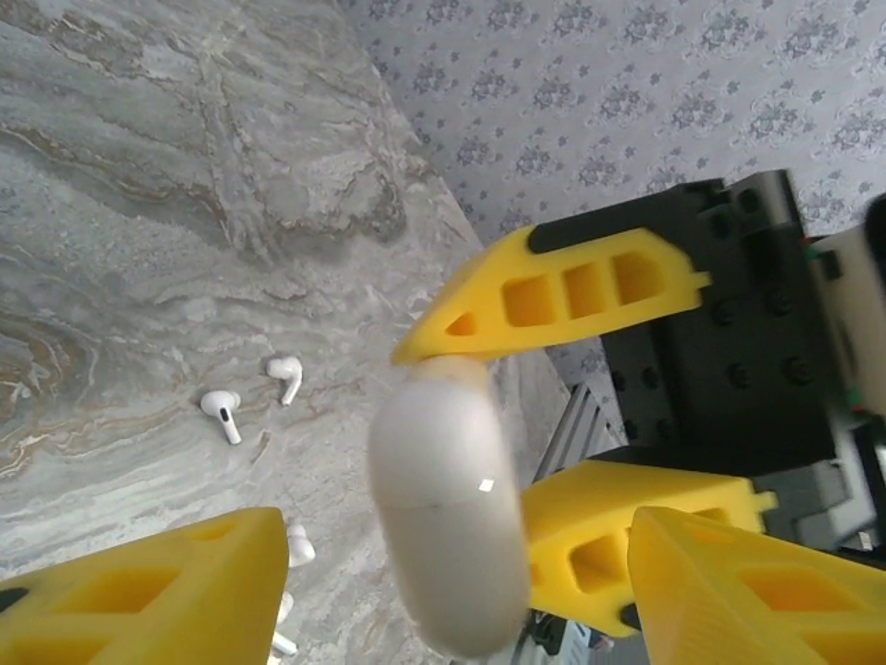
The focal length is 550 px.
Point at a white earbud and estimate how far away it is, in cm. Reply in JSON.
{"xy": [281, 367], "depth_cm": 35.0}
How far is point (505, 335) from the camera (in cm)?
11.3
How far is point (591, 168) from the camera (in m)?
0.709
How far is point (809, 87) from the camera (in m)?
0.598
